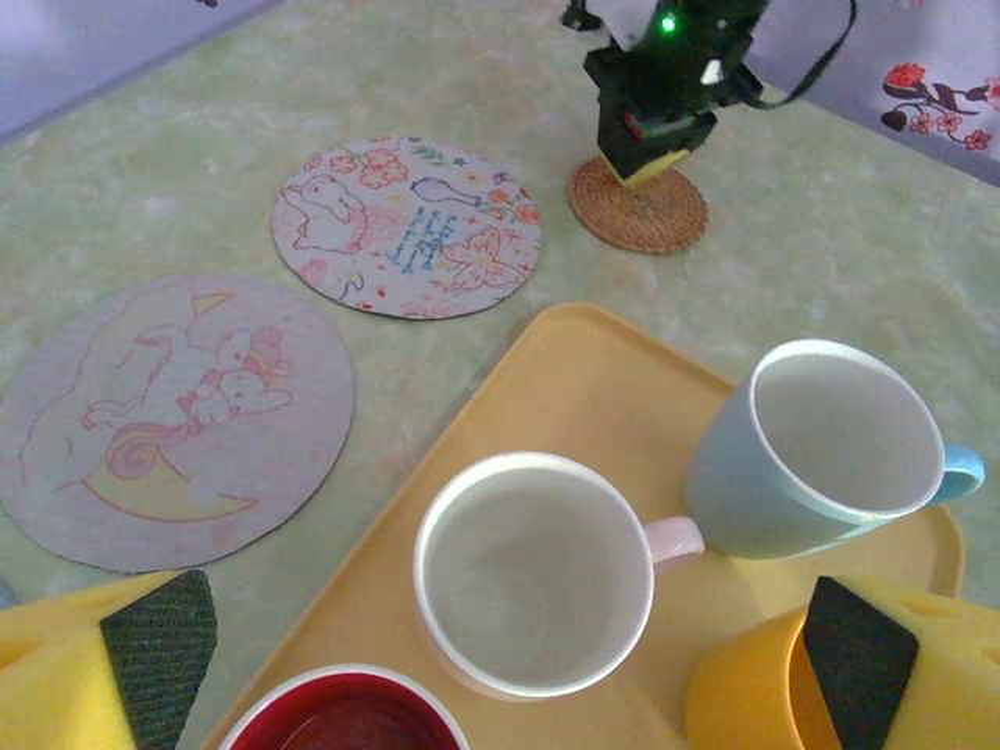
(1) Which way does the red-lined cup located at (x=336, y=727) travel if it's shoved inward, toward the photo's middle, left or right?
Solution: right
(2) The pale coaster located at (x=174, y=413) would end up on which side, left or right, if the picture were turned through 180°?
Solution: right
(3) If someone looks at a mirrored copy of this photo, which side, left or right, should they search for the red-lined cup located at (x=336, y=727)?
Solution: right
